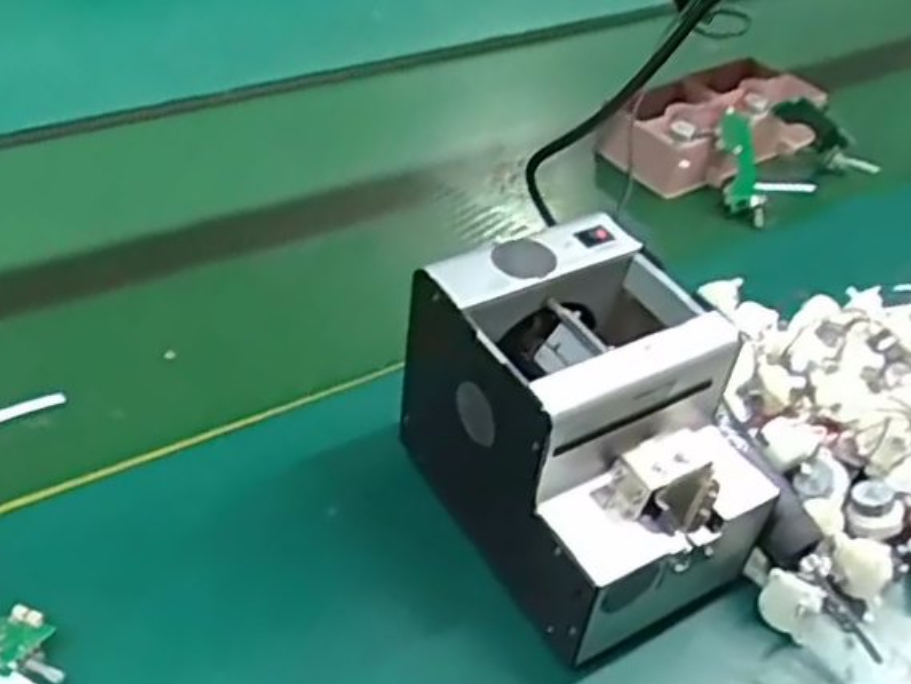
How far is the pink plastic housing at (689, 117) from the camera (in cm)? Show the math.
Edges: (612, 166), (822, 89)
Physical size ≈ 20.7 cm
Apparent size = √((822 - 612)² + (166 - 89)²) = 224 px
Focal length ≈ 1020 px
Depth = focal length · physical size / apparent size = 1020 · 20.7 / 224 = 94.3 cm
